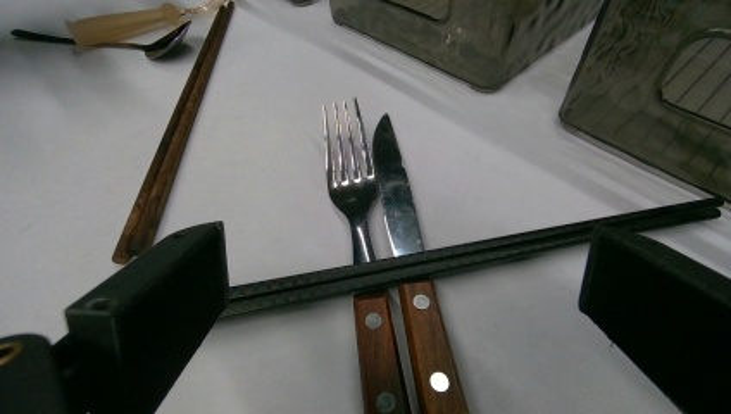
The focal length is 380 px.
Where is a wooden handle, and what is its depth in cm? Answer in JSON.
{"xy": [440, 392], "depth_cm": 11.5}
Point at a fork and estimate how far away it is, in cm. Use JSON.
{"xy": [349, 163], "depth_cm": 19.1}
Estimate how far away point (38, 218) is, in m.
0.191
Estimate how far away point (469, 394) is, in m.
0.123
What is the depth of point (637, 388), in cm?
11.8
